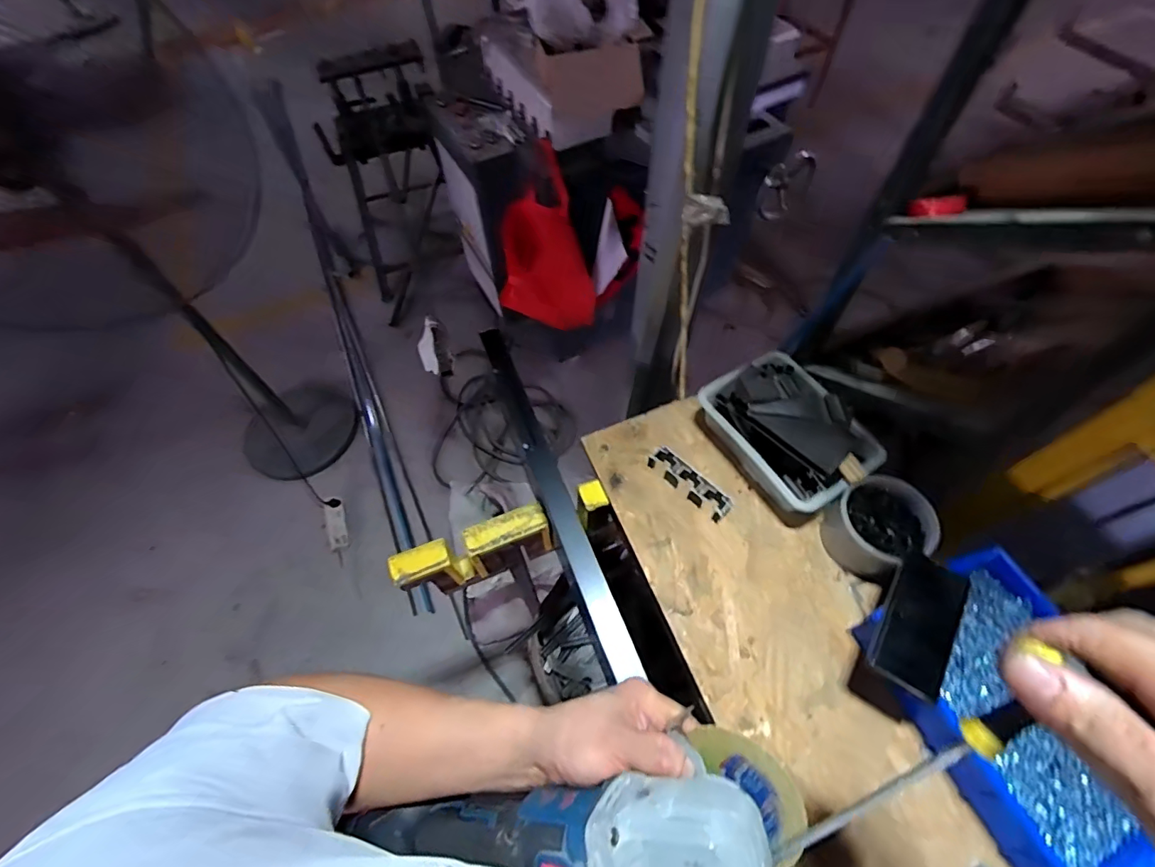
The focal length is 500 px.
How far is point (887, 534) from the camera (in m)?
0.631
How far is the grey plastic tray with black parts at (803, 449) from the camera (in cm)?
74.9
